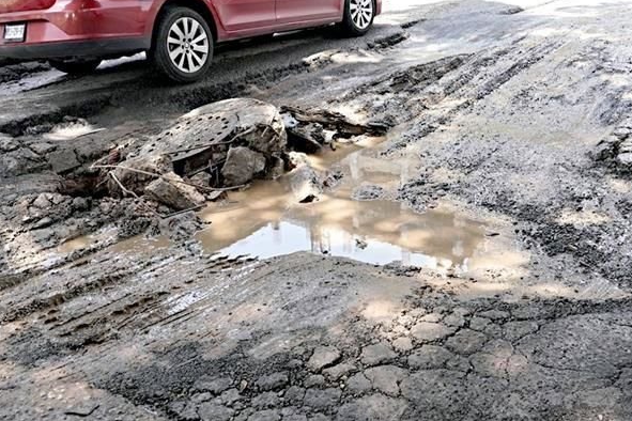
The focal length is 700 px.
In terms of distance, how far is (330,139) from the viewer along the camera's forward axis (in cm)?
575

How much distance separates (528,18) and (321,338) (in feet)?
26.0

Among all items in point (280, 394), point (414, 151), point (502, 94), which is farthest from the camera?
point (502, 94)

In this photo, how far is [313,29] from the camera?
31.0ft

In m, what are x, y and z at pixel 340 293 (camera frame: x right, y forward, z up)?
(0.12, 3.42, -0.41)

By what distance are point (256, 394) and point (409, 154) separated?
3.03 metres

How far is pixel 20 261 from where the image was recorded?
397cm

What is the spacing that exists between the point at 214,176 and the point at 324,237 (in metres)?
1.11

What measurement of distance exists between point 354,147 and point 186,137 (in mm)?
1368

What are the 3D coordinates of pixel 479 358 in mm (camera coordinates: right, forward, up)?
(669, 2829, -604)

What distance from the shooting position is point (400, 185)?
191 inches

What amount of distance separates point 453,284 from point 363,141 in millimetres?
2441

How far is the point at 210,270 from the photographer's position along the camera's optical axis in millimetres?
3813

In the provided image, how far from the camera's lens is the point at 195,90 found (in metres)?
6.91

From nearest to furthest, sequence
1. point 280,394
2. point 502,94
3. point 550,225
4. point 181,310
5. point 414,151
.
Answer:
point 280,394 → point 181,310 → point 550,225 → point 414,151 → point 502,94

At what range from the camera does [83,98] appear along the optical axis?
21.9 ft

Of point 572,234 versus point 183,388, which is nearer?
point 183,388

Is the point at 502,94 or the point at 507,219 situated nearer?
the point at 507,219

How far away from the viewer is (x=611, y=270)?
3493 millimetres

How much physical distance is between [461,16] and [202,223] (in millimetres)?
7134

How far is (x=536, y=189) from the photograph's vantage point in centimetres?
449

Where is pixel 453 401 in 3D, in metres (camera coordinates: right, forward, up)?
(0.52, 2.59, -0.71)

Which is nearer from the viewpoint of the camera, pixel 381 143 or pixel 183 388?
pixel 183 388
